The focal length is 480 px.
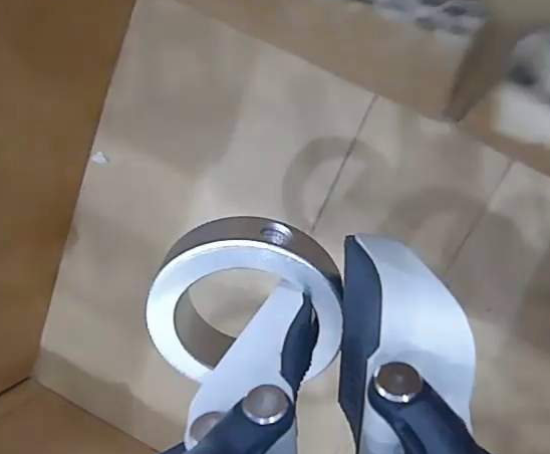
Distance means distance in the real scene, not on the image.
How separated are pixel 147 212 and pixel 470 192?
153 mm

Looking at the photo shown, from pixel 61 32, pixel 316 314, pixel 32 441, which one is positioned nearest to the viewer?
pixel 316 314

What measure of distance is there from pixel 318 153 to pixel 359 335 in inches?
5.00

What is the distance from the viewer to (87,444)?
0.26 metres

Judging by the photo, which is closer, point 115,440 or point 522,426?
point 522,426

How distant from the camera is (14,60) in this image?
0.617 feet

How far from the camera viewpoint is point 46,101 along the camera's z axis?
213 mm

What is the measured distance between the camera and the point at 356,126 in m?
0.21

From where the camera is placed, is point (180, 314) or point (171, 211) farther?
point (171, 211)

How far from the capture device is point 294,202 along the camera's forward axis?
0.23 meters

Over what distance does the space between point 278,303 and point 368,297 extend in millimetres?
23

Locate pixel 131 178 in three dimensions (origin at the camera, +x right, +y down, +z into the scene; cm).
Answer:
(-6.9, -2.1, 24.8)

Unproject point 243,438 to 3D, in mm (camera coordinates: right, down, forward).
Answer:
(-5, 35, 80)

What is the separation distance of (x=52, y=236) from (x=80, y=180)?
0.03 metres

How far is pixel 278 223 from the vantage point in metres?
0.12

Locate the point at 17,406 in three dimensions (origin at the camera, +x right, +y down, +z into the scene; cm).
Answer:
(-13.4, 9.5, 26.9)

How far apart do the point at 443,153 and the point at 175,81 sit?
4.89 inches

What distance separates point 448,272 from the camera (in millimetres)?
209

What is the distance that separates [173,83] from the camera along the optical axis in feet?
0.76

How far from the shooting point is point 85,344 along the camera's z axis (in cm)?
27.7

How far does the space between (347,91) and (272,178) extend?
0.168 ft

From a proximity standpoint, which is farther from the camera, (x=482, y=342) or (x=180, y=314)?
(x=482, y=342)

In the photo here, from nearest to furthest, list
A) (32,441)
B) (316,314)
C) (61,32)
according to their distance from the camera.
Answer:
(316,314), (61,32), (32,441)
